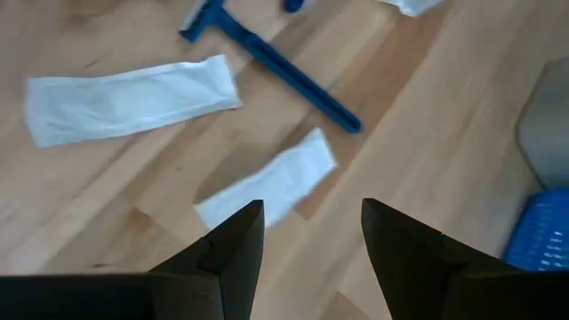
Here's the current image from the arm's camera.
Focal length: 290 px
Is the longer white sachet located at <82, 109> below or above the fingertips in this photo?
Above
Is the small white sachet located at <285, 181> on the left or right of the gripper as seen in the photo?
Left
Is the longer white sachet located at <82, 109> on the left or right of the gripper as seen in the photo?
Left
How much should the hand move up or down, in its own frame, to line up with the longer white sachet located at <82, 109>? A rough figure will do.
Up 3 cm
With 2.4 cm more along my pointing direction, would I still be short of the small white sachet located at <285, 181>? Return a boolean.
True
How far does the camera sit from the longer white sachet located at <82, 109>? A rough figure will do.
12 cm
